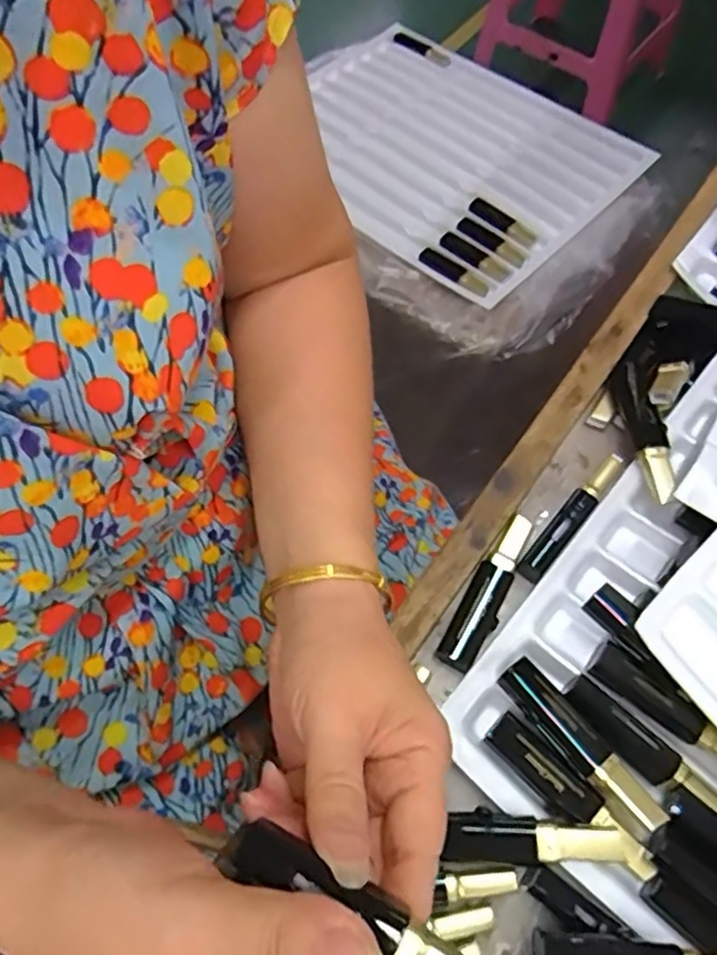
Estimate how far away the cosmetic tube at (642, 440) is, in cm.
36.3
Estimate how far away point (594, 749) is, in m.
0.282
